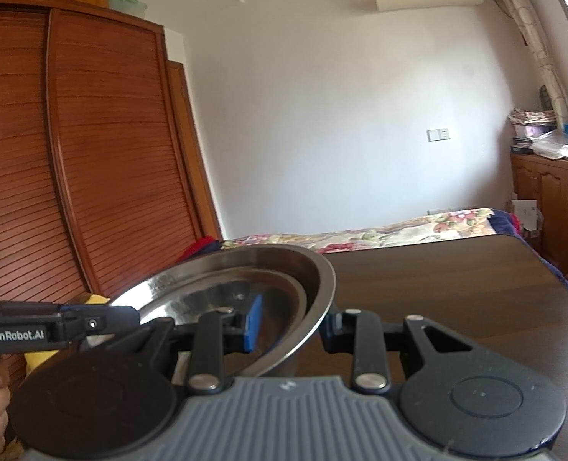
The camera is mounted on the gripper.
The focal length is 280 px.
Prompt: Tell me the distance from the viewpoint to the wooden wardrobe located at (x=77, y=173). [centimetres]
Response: 79.9 cm.

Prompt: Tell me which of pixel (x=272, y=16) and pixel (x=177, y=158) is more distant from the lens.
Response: Pixel (x=272, y=16).

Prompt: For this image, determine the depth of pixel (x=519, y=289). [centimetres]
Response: 22.2 cm.

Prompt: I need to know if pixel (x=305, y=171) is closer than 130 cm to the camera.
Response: No.

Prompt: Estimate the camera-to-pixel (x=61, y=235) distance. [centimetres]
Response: 74.9 cm.

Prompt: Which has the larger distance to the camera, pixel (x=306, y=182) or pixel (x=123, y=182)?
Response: Pixel (x=306, y=182).

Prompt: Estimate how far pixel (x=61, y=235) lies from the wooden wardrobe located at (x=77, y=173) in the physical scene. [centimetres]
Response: 22.8 cm.

